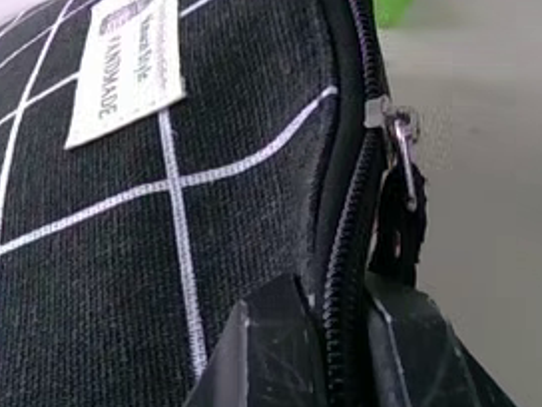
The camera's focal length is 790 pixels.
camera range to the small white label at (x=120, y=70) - 16.9 cm.
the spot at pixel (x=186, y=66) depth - 15.4 cm.
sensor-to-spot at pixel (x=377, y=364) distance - 7.3 cm.
